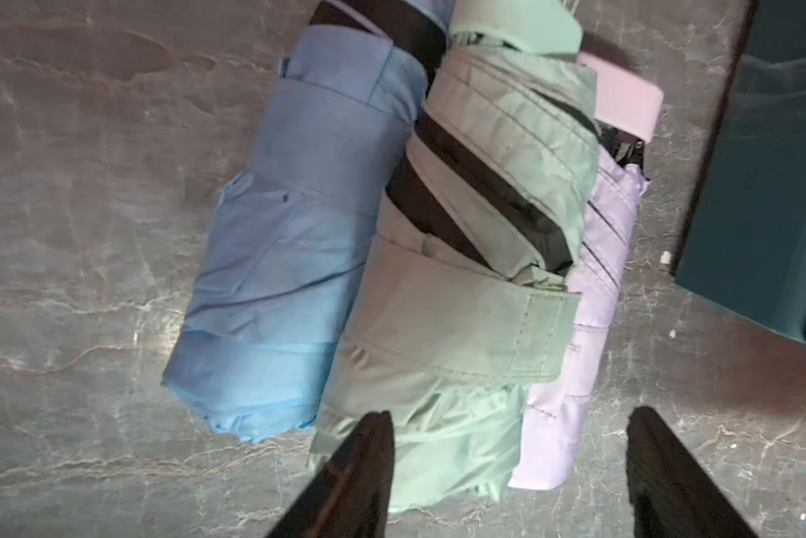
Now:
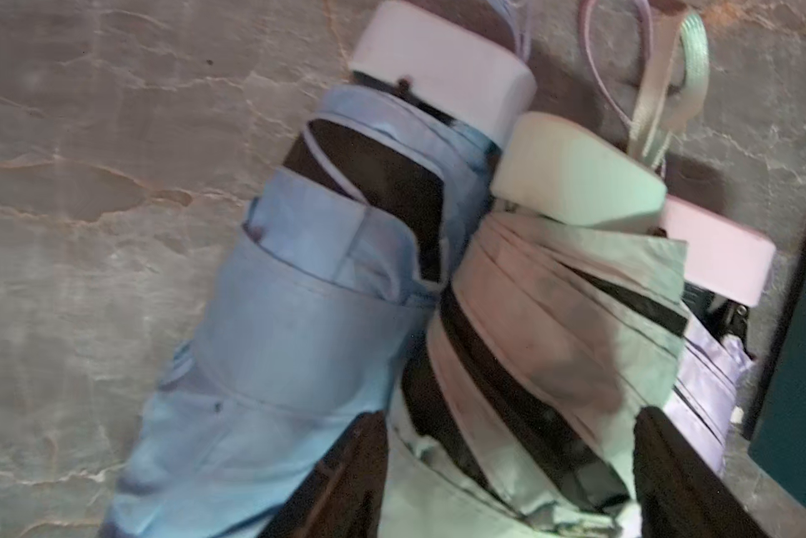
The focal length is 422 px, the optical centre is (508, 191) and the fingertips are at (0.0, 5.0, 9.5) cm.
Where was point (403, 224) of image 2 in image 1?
[416, 61]
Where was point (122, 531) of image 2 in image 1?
[217, 295]
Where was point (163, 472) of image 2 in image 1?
[246, 249]
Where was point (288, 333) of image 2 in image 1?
[337, 142]
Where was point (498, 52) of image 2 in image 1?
out of view
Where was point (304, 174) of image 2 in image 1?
[336, 23]
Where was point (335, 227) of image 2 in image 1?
[368, 61]
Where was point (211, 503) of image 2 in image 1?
[289, 266]
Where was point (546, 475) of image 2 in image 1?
[527, 241]
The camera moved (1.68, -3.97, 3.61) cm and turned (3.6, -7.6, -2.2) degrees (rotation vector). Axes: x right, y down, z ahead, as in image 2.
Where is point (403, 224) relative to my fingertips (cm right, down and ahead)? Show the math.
Same point in image 1: (416, 61)
Lens distortion: small, but non-square pixels can throw off triangulation
Depth ≈ 10.7 cm
Right of the camera = (x − centre x) × depth ÷ focal length = (403 − 508) × 10.7 ÷ 422 = -2.7 cm
Down from the camera = (y − centre y) × depth ÷ focal length = (224 − 191) × 10.7 ÷ 422 = 0.8 cm
Offset = (right, down, depth) − fingertips = (-2.7, 0.8, 10.7) − (0.0, 5.0, 9.5) = (-2.7, -4.2, 1.2) cm
Between the fingers? no
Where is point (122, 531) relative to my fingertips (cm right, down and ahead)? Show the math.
Same point in image 1: (217, 295)
Lens distortion: small
Corrected for the turn = (217, 295) rotated by (-3.6, 7.6, 2.2) degrees = (285, 305)
Shift in y = 305 − 531 = -226 px
Pixels from centre = 305 − 191 = 114 px
Depth = (focal length × move down − pixels from centre × move ahead) ÷ shift = (422 × (-3.97) − 114 × 3.61) ÷ (-226) = (-1675.34 − 411.54) ÷ (-226) = -2086.88 ÷ (-226) = 9.2 cm
Right of the camera ≈ -8.5 cm
Down from the camera ≈ 7.0 cm
Offset = (right, down, depth) − fingertips = (-8.5, 7.0, 9.2) − (0.0, 5.0, 9.5) = (-8.5, 2.0, -0.3) cm
Between the fingers? no
